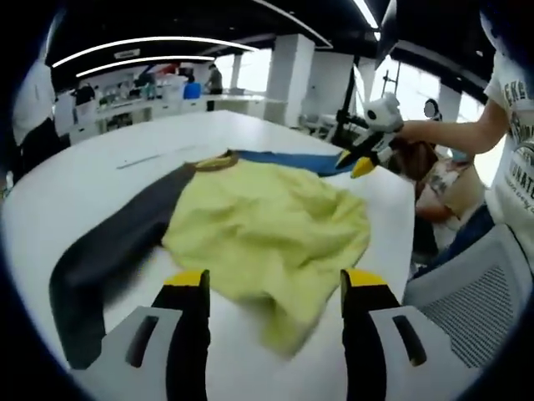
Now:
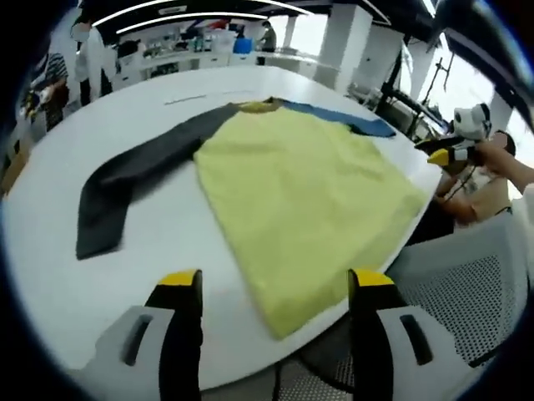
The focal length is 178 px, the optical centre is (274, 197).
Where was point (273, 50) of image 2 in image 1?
[221, 91]
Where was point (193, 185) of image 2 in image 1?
hidden
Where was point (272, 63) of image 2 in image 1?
[221, 106]
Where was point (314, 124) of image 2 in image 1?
[279, 175]
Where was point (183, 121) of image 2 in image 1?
[140, 191]
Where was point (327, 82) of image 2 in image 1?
[277, 118]
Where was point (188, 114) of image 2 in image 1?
[142, 182]
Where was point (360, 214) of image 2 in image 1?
hidden
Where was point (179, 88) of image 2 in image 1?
[132, 146]
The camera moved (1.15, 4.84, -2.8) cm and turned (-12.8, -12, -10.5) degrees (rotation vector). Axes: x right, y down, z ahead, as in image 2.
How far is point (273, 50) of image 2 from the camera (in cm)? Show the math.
Same point in image 1: (221, 91)
Lens distortion: too large to triangulate
Depth by eye ≈ 319.3 cm
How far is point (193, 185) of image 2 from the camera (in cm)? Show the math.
Same point in image 1: hidden, so can't triangulate
Depth by eye ≈ 20.5 cm
